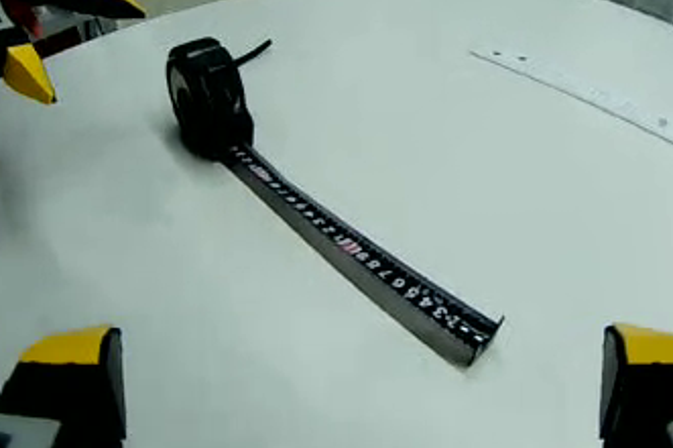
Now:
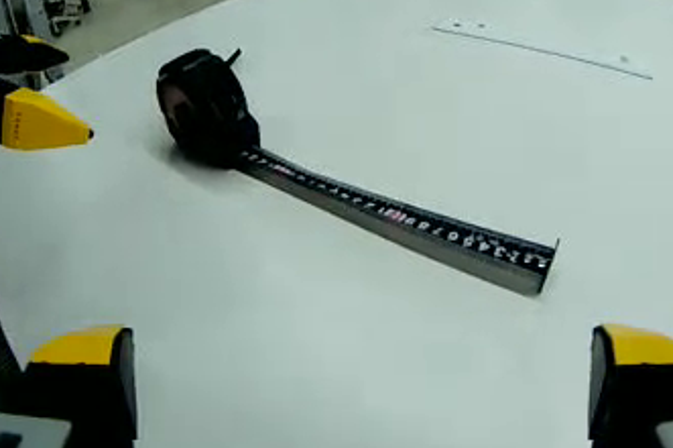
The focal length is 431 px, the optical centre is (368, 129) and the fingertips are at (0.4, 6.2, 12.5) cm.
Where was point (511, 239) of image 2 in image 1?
[456, 302]
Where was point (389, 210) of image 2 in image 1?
[346, 240]
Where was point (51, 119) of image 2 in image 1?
[30, 80]
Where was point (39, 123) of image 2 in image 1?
[22, 80]
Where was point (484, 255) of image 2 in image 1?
[423, 312]
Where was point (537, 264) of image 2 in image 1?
[473, 336]
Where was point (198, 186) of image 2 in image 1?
[183, 172]
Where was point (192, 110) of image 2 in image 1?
[189, 98]
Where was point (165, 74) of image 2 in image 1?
[173, 56]
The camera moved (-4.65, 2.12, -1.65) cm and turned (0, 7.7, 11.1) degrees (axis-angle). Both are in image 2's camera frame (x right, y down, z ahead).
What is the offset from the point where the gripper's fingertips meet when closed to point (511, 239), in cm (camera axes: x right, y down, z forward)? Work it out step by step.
In image 1: (456, 302)
Lens distortion: large, but it mostly cancels out here
Without the rotation = (456, 302) rotated by (0, -7.7, -11.1) degrees = (428, 284)
Shift in x = 428 − 511 = -83 px
Pixels from centre = 428 − 368 = 60 px
Depth = (focal length × move right − pixels from centre × move ahead) ÷ shift = (431 × (-4.65) − 60 × (-1.65)) ÷ (-83) = (-2004.15 − (-99)) ÷ (-83) = -1905.15 ÷ (-83) = 23.0 cm
Right of the camera ≈ 8.1 cm
Down from the camera ≈ 6.2 cm
From the fingertips = (right, down, depth) − fingertips = (8.1, 6.2, 23.0) − (0.4, 6.2, 12.5) = (7.7, 0.0, 10.5) cm
Between the fingers? no
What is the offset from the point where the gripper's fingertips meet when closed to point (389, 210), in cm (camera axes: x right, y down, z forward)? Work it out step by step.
In image 1: (346, 240)
Lens distortion: small
Without the rotation = (346, 240) rotated by (0, -7.7, -11.1) degrees = (310, 249)
Shift in x = 310 − 389 = -79 px
Pixels from centre = 310 − 368 = -58 px
Depth = (focal length × move right − pixels from centre × move ahead) ÷ shift = (431 × (-4.65) − (-58) × (-1.65)) ÷ (-79) = (-2004.15 − 95.7) ÷ (-79) = -2099.85 ÷ (-79) = 26.6 cm
Right of the camera = (x − centre x) × depth ÷ focal length = (389 − 368) × 26.6 ÷ 431 = 1.3 cm
Down from the camera = (y − centre y) × depth ÷ focal length = (210 − 129) × 26.6 ÷ 431 = 5.0 cm
From the fingertips = (right, down, depth) − fingertips = (1.3, 5.0, 26.6) − (0.4, 6.2, 12.5) = (0.9, -1.2, 14.1) cm
Between the fingers? no
